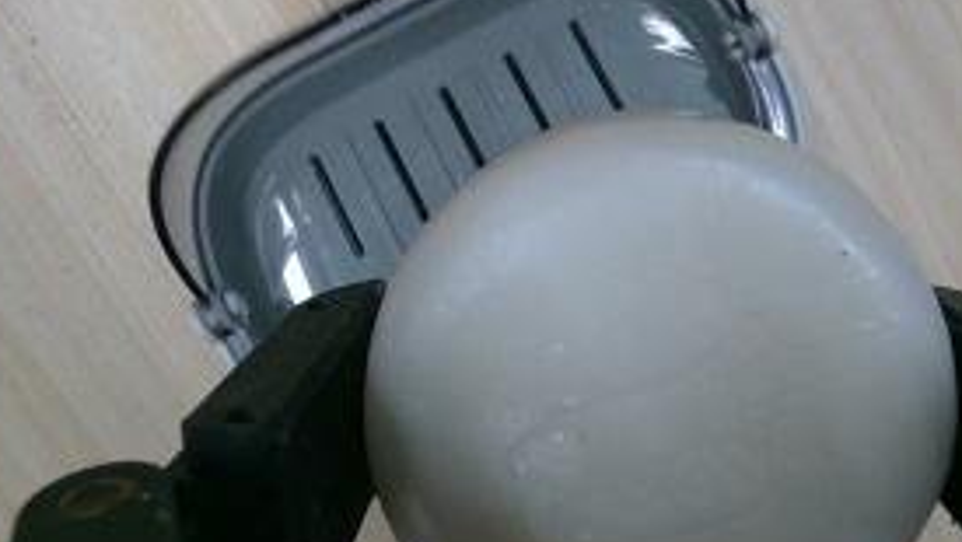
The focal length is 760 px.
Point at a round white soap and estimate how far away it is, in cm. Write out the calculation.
Location: (662, 400)
Endpoints: (369, 396), (953, 396)
Size in pixels = 953 - 369 = 584 px
Real size ≈ 6.3 cm
Depth = focal length * real size / size in pixels = 760 * 6.3 / 584 = 8.2 cm
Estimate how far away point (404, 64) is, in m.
0.187
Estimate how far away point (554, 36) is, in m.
0.189
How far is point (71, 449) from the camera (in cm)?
20.5
